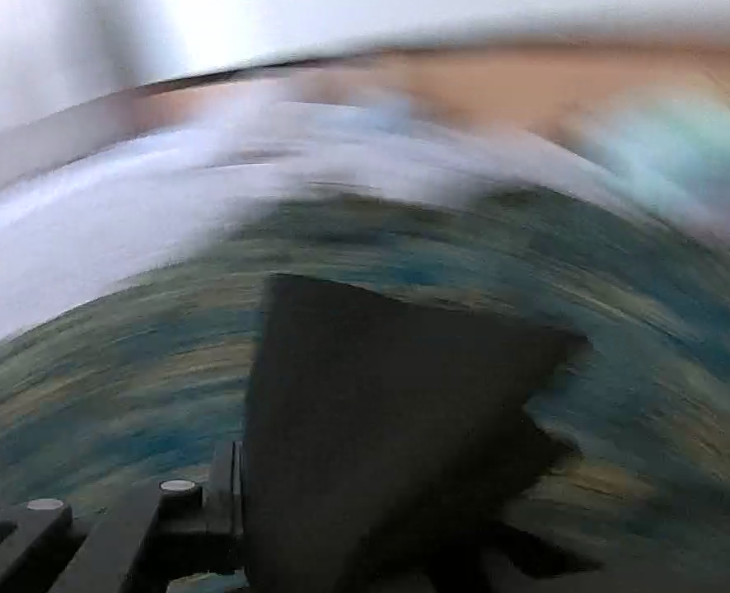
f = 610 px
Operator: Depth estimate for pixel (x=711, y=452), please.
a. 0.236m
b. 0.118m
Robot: a
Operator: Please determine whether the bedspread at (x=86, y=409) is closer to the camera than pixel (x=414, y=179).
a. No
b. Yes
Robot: b
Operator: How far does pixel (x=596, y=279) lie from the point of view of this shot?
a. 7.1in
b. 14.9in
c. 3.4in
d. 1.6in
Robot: b
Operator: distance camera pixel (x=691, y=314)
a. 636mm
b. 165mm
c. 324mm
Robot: c
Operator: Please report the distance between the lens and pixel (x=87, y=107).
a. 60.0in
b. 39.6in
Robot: a
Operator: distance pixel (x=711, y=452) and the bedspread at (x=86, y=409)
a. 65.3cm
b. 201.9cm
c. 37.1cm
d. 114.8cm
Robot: c
